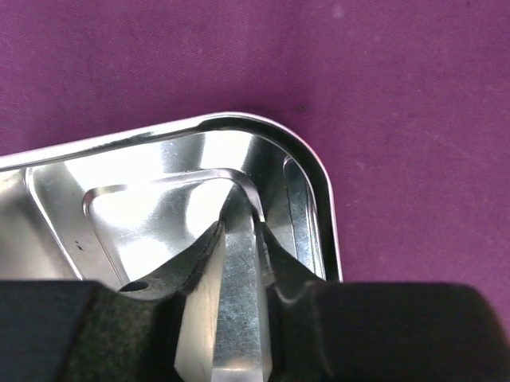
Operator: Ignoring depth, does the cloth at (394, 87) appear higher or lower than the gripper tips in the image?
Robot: higher
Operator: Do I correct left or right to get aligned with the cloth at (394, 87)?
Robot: right
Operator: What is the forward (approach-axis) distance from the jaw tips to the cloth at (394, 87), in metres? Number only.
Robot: 0.021
